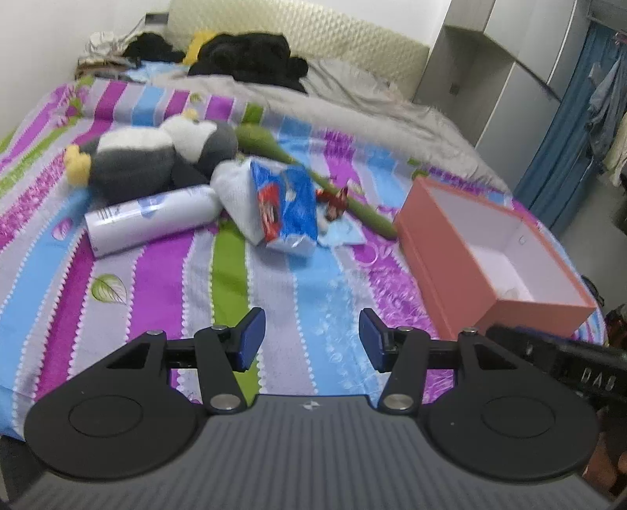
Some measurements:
The direct distance between the white roll at x=151, y=218 and the surface at x=107, y=55 works out to 162.7 centimetres.
The direct distance between the white wardrobe at x=489, y=66 and the long green plush toy at x=371, y=217 works out to 204.5 centimetres.
The direct distance between the open pink box at x=443, y=270 and the surface at x=518, y=160 works out to 230.2 centimetres.
The direct distance between the surface at x=426, y=255 and the surface at x=540, y=104 works out to 225.8 centimetres.
The direct distance between the surface at x=109, y=348 and the surface at x=509, y=152 works out to 256.2 centimetres.
The estimated depth of the white wardrobe at x=489, y=66 from the camera is 157.7 centimetres.
